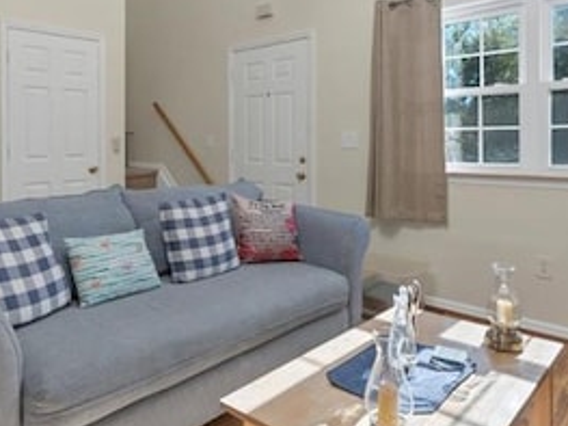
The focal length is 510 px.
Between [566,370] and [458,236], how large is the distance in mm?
940

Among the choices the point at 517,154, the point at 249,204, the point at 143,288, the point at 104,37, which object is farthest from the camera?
the point at 104,37

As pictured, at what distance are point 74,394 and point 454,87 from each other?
9.48ft

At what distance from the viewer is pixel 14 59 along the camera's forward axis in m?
3.45

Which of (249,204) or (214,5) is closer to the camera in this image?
(249,204)

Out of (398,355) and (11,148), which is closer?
(398,355)

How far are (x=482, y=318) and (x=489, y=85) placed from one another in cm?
143

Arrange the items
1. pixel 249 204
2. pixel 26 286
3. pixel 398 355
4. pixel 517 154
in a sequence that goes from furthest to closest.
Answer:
pixel 517 154, pixel 249 204, pixel 26 286, pixel 398 355

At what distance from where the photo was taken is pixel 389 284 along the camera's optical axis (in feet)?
11.5

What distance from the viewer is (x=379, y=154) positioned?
354 centimetres

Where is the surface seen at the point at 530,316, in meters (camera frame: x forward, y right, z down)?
(3.18, 1.39, 0.55)

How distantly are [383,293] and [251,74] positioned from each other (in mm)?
2134

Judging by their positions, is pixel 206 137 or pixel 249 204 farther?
pixel 206 137

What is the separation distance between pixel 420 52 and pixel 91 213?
2284 millimetres

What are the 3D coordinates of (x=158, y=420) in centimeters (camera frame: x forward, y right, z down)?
(172, -42, 65)

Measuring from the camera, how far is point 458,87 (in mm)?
3330

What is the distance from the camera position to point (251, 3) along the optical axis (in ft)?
13.7

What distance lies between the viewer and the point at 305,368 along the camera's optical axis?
157cm

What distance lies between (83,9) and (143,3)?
1.45 meters

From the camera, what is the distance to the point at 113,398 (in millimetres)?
1524

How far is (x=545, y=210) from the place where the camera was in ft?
10.0

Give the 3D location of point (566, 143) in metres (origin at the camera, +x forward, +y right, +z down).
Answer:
(3.00, 1.58, -0.43)

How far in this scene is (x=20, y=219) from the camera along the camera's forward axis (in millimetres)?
1856
